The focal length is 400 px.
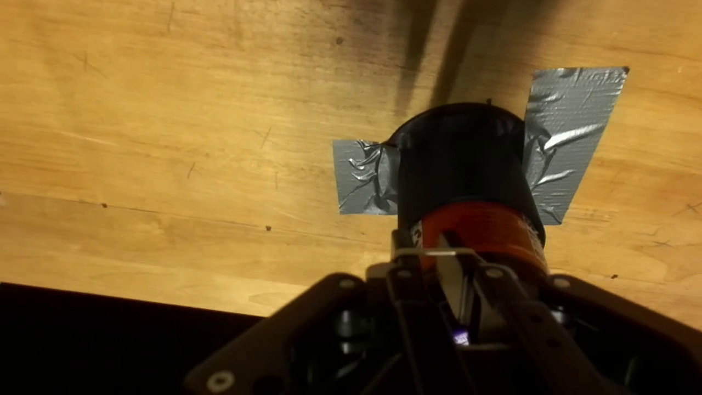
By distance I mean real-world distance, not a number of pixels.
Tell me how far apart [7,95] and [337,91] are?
0.692 ft

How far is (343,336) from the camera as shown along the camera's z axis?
11.8 cm

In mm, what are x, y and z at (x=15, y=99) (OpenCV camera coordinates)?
(-216, -64, 258)

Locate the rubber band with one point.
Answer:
(436, 252)

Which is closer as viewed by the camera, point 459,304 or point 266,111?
point 459,304

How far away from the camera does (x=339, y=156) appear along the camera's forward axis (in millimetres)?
270

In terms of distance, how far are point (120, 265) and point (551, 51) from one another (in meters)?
0.391

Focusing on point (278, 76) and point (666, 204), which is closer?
point (278, 76)

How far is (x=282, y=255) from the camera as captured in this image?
35.2 cm

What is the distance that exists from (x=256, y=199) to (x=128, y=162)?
9.3cm

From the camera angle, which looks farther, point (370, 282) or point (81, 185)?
point (81, 185)

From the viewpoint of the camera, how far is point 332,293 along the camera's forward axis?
0.373 feet

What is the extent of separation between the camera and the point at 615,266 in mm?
327

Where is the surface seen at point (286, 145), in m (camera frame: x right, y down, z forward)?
(-0.044, -0.036, 0.266)

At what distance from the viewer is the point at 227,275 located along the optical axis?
1.244ft

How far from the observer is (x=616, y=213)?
0.937 feet

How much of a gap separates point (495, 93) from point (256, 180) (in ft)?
0.555

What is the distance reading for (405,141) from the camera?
0.816 ft
